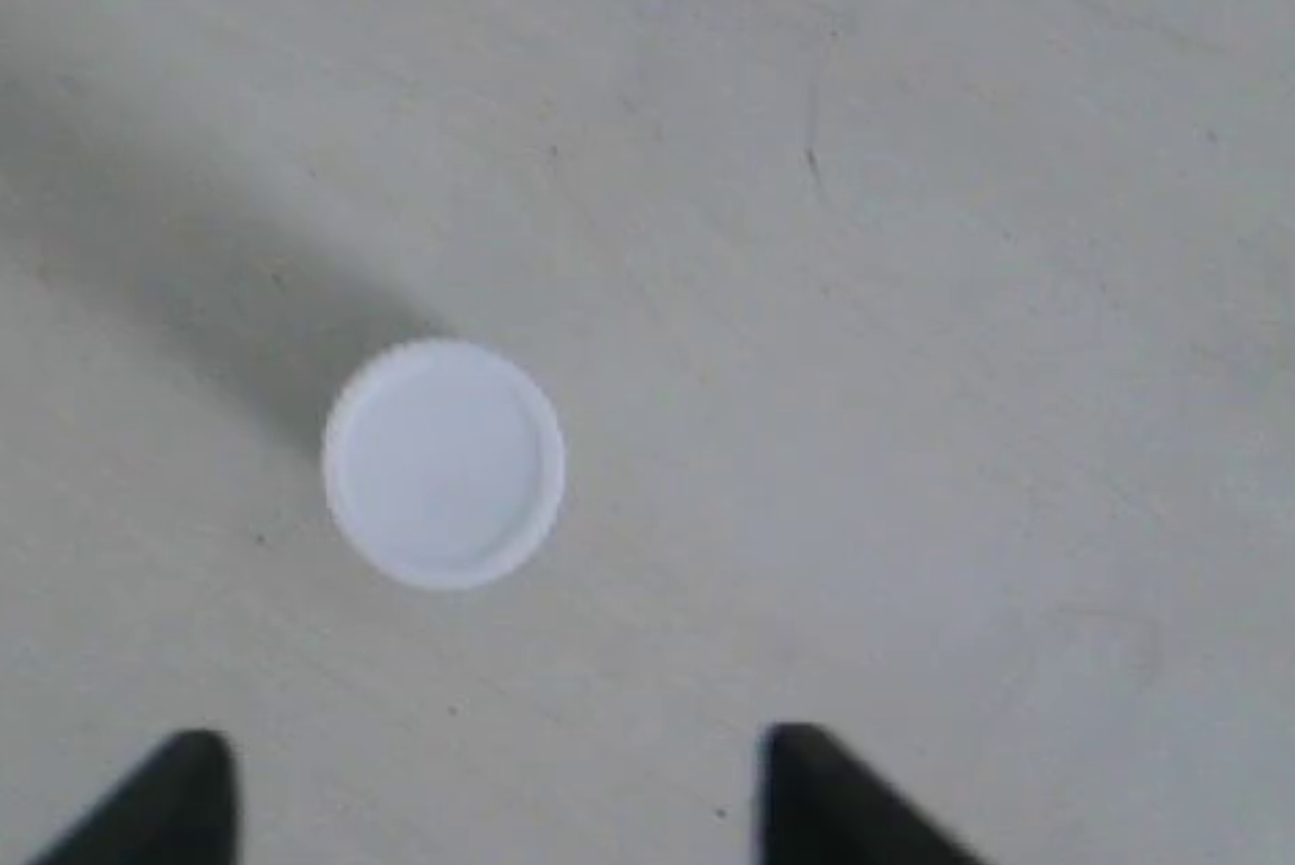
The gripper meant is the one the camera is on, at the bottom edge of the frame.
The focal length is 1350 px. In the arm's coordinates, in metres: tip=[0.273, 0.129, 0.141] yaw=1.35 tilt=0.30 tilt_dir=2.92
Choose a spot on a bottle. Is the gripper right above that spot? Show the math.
Bottle: at (443, 462)
Where the gripper would land: (491, 582)
Offset right in the picture ~ -0.008 m
Offset up in the picture ~ 0.027 m
Picture right, in the arm's axes = (cos(yaw), sin(yaw)) = (cos(1.35), sin(1.35)) = (0.219, 0.976)
Picture up, in the arm's axes = (-sin(yaw), cos(yaw)) = (-0.976, 0.219)
Move = offset right * picture right + offset up * picture up = -0.008 * (0.219, 0.976) + 0.027 * (-0.976, 0.219) = (-0.028, -0.002) m
Goal = tip + move = (0.273, 0.129) + (-0.028, -0.002) = (0.245, 0.127) m
Length of the move = sqrt((-0.028)**2 + (-0.002)**2) = 0.028 m
Lined up (within 0.02 m)? 0.028 >= 0.02, so no
